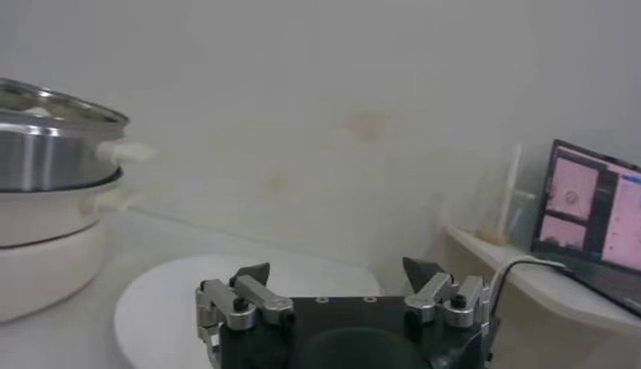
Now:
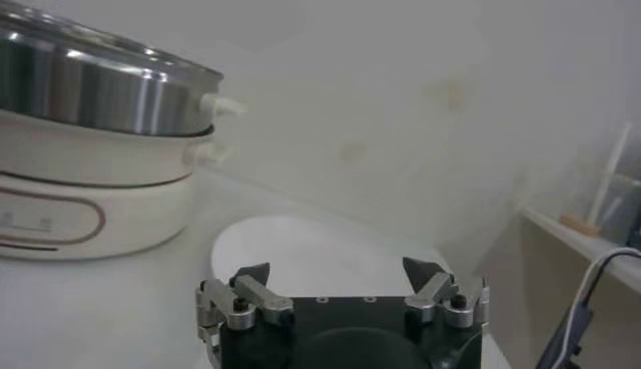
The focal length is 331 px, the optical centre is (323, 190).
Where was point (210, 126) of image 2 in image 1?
[117, 171]
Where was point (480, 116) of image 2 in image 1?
[396, 144]
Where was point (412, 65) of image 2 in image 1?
[330, 100]
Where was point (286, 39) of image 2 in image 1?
[207, 78]
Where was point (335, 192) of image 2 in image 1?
[267, 223]
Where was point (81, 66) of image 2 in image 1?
out of view
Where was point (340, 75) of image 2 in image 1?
[262, 111]
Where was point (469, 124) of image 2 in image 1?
[387, 152]
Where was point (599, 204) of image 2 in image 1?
[504, 217]
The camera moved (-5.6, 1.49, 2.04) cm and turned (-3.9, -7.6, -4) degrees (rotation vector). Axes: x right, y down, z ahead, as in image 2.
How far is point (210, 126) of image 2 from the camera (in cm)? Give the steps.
Same point in image 1: (117, 171)
Lens distortion: small
Corrected for the turn = (117, 171) rotated by (3.9, 7.6, 4) degrees = (175, 138)
Shift in x = 175 - 210 = -35 px
Pixels from centre = 175 - 323 = -148 px
Depth = (focal length · move right - pixels from centre · move ahead) / shift = (331 · (-5.6) - (-148) · 2.04) / (-35) = (-1853.6 - (-301.92)) / (-35) = -1551.68 / (-35) = 44.3 cm
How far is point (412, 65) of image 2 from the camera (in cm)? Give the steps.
Same point in image 1: (330, 100)
Lens distortion: small
Corrected for the turn = (330, 100) rotated by (3.9, 7.6, 4) degrees = (382, 76)
Shift in x = 382 - 412 = -30 px
Pixels from centre = 382 - 323 = 59 px
Depth = (focal length · move right - pixels from centre · move ahead) / shift = (331 · (-5.6) - 59 · 2.04) / (-30) = (-1853.6 - 120.36) / (-30) = -1973.96 / (-30) = 65.8 cm
